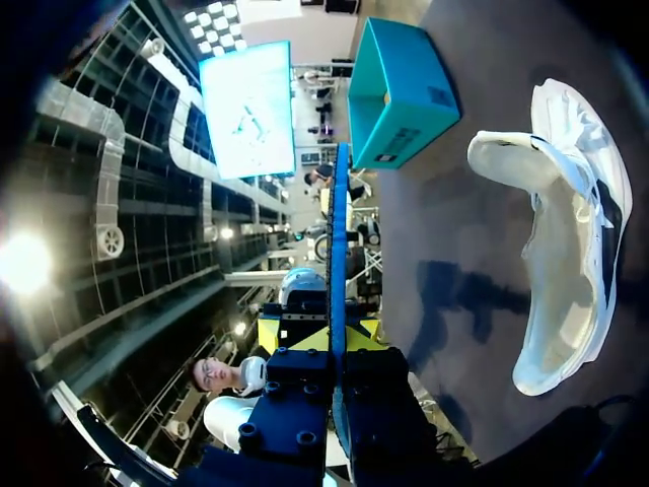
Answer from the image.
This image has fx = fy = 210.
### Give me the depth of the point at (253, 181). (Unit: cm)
Approx. 699.6 centimeters

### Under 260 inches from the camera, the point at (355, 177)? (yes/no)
Yes

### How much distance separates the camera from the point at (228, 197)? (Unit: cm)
Approx. 669.0 centimeters

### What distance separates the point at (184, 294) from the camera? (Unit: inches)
Approx. 187.2 inches

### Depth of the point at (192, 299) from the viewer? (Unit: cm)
Approx. 480.2 centimeters

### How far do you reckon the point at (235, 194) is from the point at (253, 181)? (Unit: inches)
Approx. 31.1 inches

